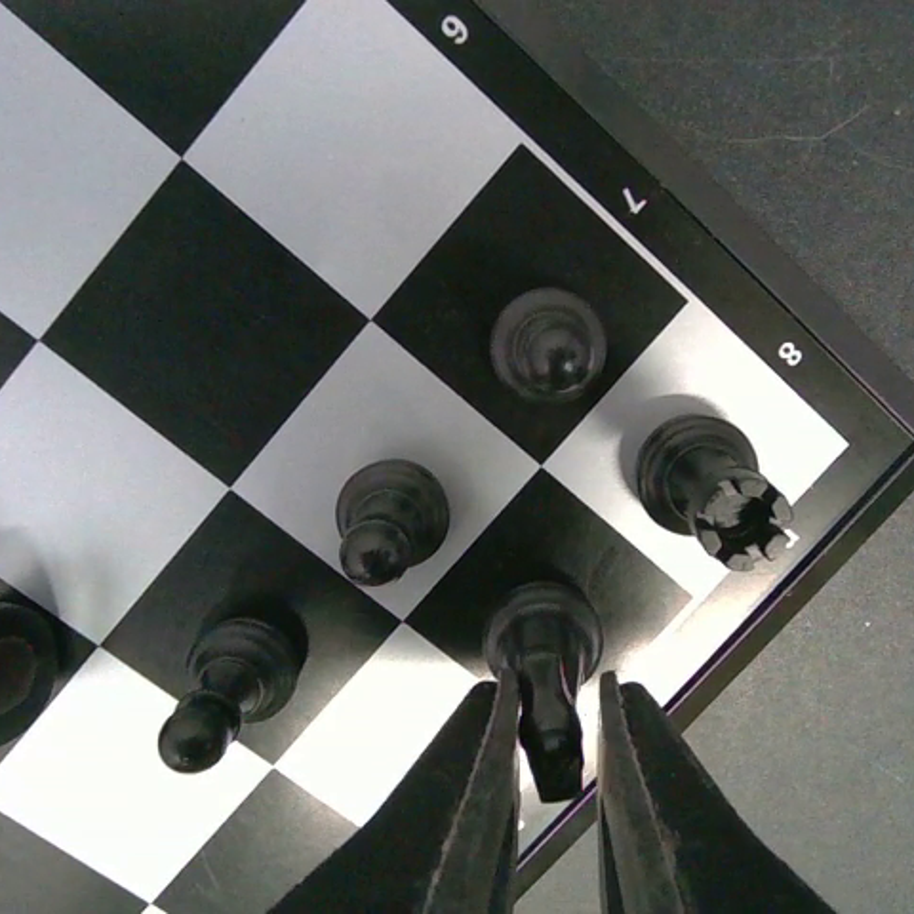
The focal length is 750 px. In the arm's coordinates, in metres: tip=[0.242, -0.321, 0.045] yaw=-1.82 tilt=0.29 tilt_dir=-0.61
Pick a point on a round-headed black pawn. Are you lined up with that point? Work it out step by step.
Round-headed black pawn: at (391, 513)
Going straight down, the gripper lands at: (561, 719)
Offset right in the picture: about -0.021 m
Offset up in the picture: about 0.026 m
Picture right, in the arm's axes = (cos(yaw), sin(yaw)) = (cos(-1.82), sin(-1.82)) = (-0.247, -0.969)
Picture up, in the arm's axes = (-sin(yaw), cos(yaw)) = (0.969, -0.247)
Move = offset right * picture right + offset up * picture up = -0.021 * (-0.247, -0.969) + 0.026 * (0.969, -0.247) = (0.030, 0.014) m
New position = tip + move = (0.242, -0.321) + (0.030, 0.014) = (0.272, -0.307) m
Length of the move = sqrt(0.030^2 + 0.014^2) = 0.033 m
Lined up (within 0.02 m)? 0.033 >= 0.02, so no
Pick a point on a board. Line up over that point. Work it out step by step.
Board: at (246, 227)
Going straight down, the gripper lands at: (561, 719)
Offset right in the picture: about -0.041 m
Offset up in the picture: about 0.063 m
Picture right, in the arm's axes = (cos(yaw), sin(yaw)) = (cos(-1.82), sin(-1.82)) = (-0.247, -0.969)
Picture up, in the arm's axes = (-sin(yaw), cos(yaw)) = (0.969, -0.247)
Move = offset right * picture right + offset up * picture up = -0.041 * (-0.247, -0.969) + 0.063 * (0.969, -0.247) = (0.071, 0.024) m
New position = tip + move = (0.242, -0.321) + (0.071, 0.024) = (0.313, -0.297) m
Length of the move = sqrt(0.071^2 + 0.024^2) = 0.075 m
Already lined up (within 0.02 m)? 0.075 >= 0.02, so no
